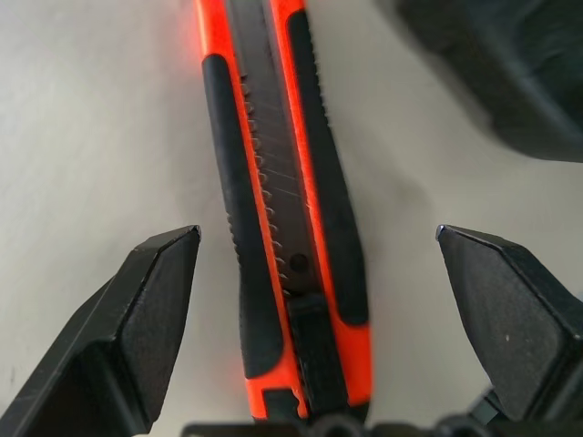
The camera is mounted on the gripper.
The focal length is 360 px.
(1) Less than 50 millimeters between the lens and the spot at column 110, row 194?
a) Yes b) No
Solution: b
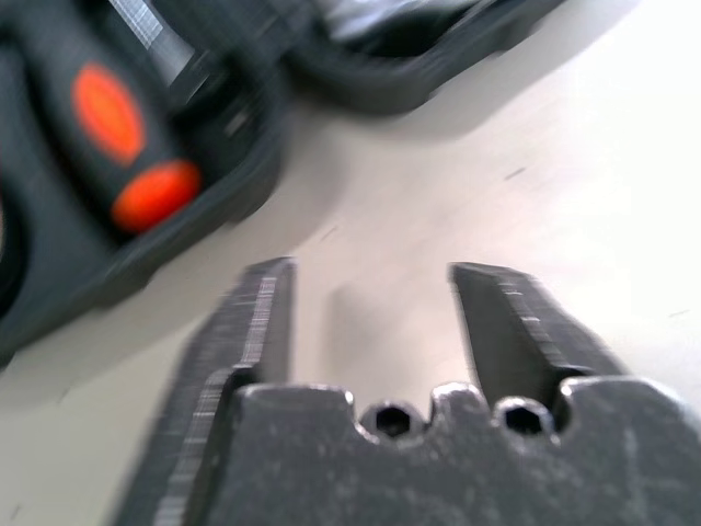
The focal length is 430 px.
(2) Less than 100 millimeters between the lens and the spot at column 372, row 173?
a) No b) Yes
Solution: a
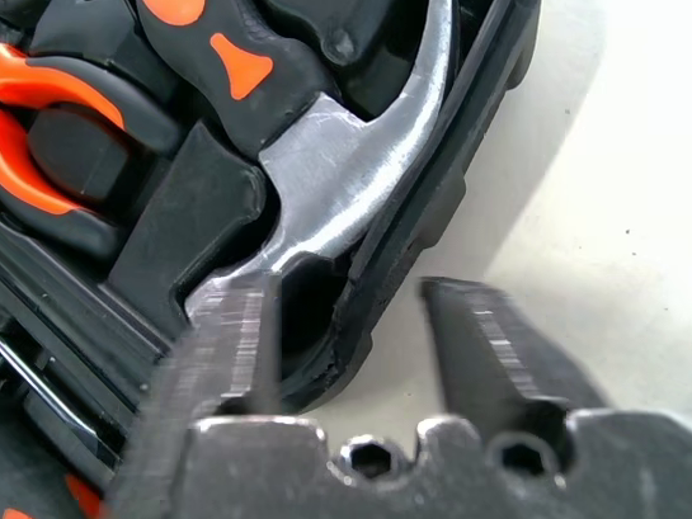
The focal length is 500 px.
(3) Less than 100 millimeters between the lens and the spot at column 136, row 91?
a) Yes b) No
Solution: b
